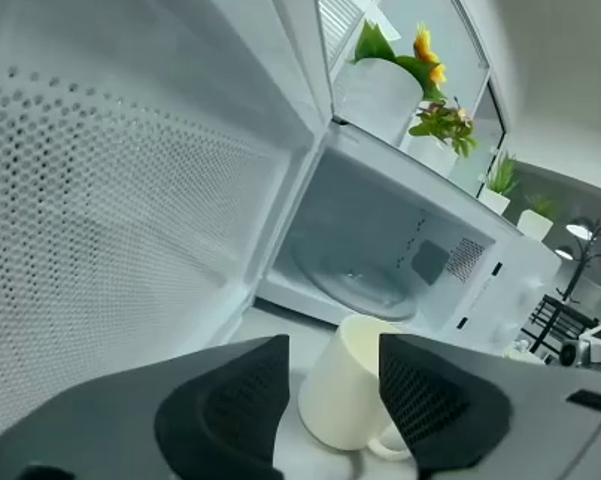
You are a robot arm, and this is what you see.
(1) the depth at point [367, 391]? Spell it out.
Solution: five inches
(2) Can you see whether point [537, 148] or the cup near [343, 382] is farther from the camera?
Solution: point [537, 148]
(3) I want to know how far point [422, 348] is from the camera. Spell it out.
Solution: three inches
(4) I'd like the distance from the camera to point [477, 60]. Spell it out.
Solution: forty inches
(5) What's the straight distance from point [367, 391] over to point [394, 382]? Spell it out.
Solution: three inches
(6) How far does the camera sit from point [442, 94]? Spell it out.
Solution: ten inches
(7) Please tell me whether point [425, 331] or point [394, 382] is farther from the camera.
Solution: point [425, 331]
